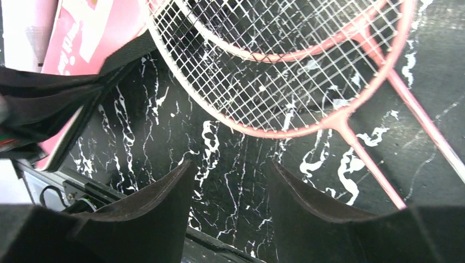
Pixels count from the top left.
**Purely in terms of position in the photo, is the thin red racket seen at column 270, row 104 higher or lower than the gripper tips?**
In the photo, the thin red racket seen at column 270, row 104 appears higher than the gripper tips.

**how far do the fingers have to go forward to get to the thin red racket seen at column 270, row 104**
About 11.0 cm, forward only.

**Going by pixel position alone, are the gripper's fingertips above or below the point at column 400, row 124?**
The gripper's fingertips appear below the point at column 400, row 124 in the photo.

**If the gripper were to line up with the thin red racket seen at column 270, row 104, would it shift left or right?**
It's right for the thin red racket seen at column 270, row 104.

